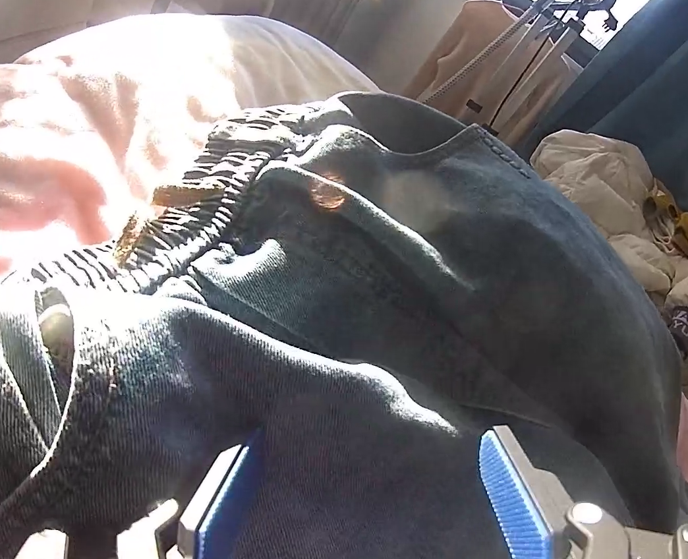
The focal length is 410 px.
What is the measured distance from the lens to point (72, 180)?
0.18 meters

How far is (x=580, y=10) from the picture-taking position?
70.9 cm

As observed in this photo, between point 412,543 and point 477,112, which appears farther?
point 477,112

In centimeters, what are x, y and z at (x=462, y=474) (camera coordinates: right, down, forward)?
(4.4, 7.2, 13.4)

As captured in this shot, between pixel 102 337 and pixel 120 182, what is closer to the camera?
pixel 102 337

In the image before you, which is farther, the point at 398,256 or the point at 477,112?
the point at 477,112

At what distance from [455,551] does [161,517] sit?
0.358 feet

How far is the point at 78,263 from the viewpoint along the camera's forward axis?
13.5 centimetres

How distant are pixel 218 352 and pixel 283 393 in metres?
0.02

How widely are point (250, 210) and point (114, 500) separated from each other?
12.5 centimetres

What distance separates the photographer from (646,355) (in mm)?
170

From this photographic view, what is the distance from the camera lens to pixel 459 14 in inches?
40.62

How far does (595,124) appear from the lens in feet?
3.29

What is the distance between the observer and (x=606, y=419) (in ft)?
0.56

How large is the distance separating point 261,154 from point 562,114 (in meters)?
1.18

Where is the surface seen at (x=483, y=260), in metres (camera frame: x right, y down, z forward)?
(0.067, -0.010, 0.190)

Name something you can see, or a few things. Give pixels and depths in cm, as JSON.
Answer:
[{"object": "pink bedcover", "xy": [42, 153], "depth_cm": 17.1}, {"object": "garment stand", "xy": [556, 8], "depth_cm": 78.8}, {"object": "elastic waistband", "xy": [187, 219], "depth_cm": 16.9}]

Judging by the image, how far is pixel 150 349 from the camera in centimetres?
9.4
